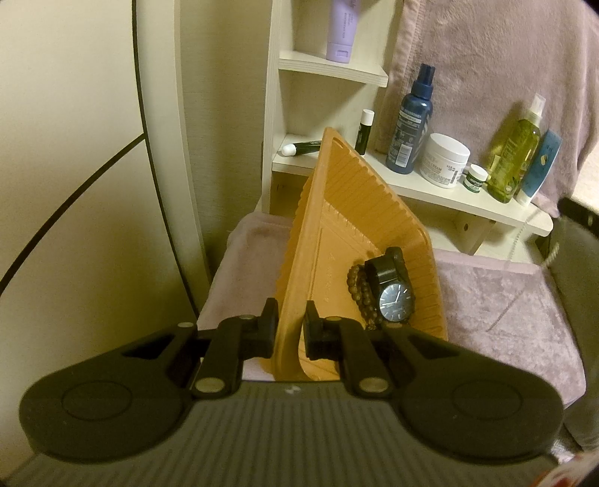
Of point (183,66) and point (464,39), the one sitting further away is point (183,66).
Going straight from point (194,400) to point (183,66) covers 43 centimetres.
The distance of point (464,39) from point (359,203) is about 27 centimetres.
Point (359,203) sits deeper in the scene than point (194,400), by 27 centimetres.
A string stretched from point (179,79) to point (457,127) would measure 41 centimetres.
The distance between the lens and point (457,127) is 33 centimetres.
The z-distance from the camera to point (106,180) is 31 centimetres.
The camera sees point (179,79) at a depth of 33 centimetres.
